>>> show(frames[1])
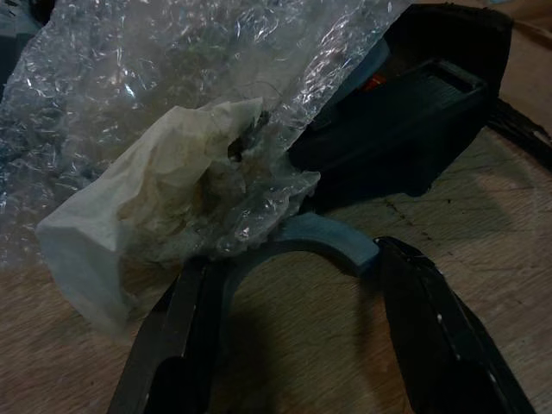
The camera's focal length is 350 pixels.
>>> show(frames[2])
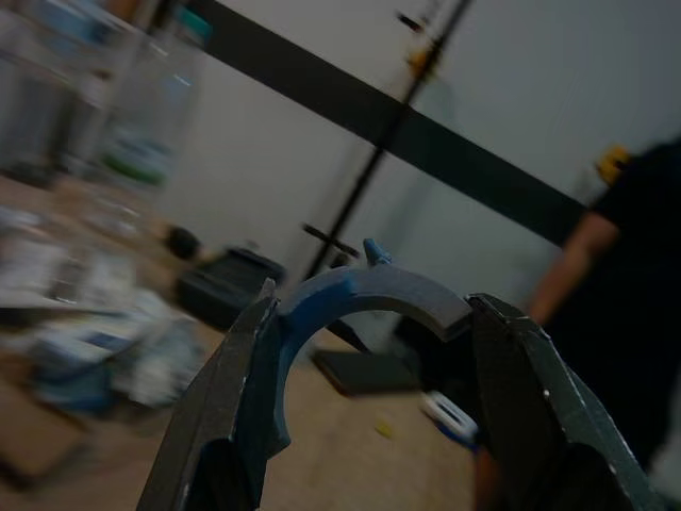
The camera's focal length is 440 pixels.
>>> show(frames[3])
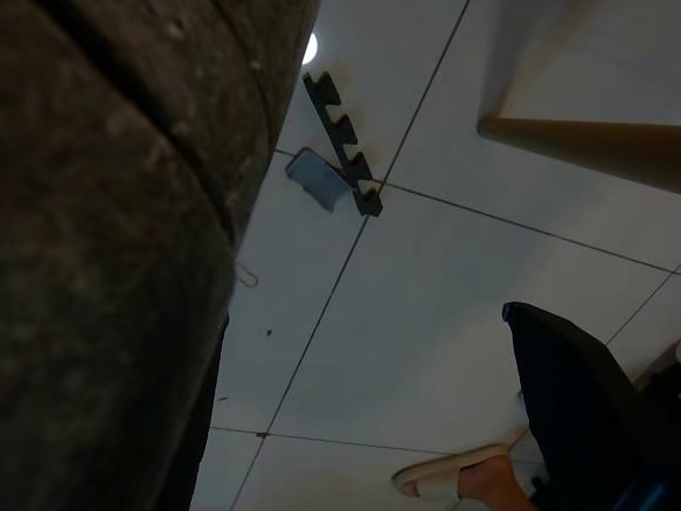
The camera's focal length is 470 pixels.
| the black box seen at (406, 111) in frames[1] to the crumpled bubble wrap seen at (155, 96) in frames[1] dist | 72 millimetres |
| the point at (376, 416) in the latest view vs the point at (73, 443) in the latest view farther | The point at (376, 416) in the latest view |
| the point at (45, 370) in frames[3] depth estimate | 71 millimetres |
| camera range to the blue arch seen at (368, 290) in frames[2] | 108 millimetres |
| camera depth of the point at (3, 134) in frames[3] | 68 millimetres |
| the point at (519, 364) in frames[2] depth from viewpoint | 81 millimetres |
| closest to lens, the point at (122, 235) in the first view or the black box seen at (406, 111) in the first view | The point at (122, 235) in the first view |
